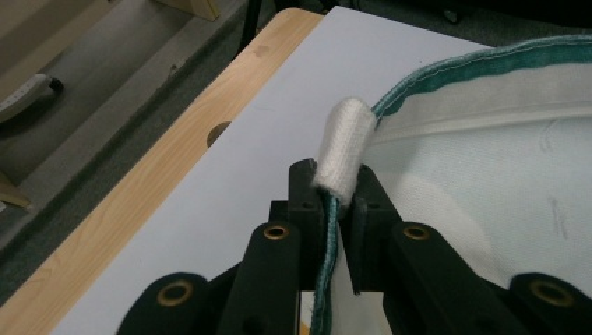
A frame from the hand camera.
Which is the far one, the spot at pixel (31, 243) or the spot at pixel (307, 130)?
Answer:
the spot at pixel (31, 243)
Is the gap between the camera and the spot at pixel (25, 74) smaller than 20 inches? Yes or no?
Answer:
no
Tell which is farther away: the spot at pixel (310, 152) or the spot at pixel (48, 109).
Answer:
the spot at pixel (48, 109)
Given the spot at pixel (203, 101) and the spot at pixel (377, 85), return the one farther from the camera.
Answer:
the spot at pixel (203, 101)
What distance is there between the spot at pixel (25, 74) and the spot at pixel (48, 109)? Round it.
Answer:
19 inches
